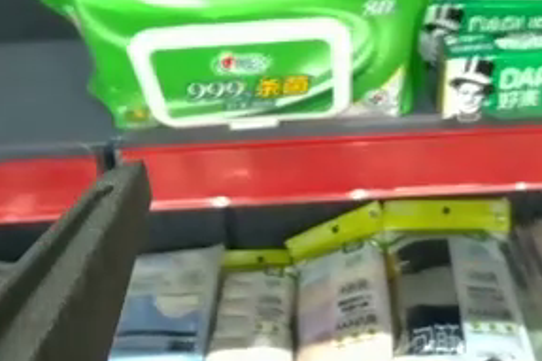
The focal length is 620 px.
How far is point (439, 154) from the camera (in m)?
0.399
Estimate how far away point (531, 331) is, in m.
0.787
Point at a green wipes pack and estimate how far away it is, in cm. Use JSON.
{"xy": [248, 33], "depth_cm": 32.2}
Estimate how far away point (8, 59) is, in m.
0.471
